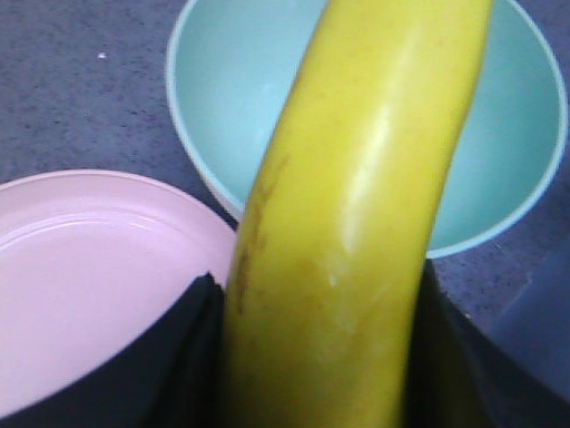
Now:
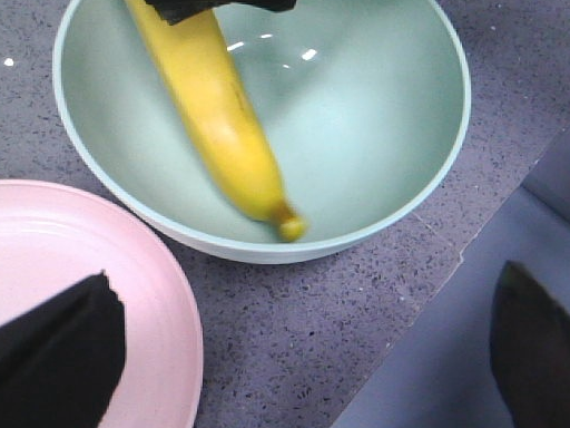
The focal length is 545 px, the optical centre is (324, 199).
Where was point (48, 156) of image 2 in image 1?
[134, 149]
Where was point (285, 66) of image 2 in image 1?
hidden
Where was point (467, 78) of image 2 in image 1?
[557, 102]
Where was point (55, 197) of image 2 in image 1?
[142, 189]
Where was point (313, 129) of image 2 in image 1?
hidden
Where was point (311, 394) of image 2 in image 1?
hidden
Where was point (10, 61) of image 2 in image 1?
[103, 55]
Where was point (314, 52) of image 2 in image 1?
hidden
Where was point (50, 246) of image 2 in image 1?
[134, 236]
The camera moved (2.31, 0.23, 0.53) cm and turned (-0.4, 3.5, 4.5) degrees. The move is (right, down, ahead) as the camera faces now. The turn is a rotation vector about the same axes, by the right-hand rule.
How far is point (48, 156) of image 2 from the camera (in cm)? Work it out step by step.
Match in image 1: (134, 149)
Lens distortion: small
With the camera's turn undone = (134, 149) rotated by (0.4, -3.5, -4.5) degrees = (92, 161)
Shift in x = 92 - 48 = 44 px
Pixels from centre = 92 - 324 = -232 px
Depth = (focal length · move right - pixels from centre · move ahead) / shift = (545 · 2.31 - (-232) · 0.53) / 44 = (1258.95 - (-122.96)) / 44 = 1381.91 / 44 = 31.4 cm
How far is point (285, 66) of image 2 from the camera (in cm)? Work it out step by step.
Match in image 1: hidden, so can't triangulate
Estimated depth ≈ 35.7 cm
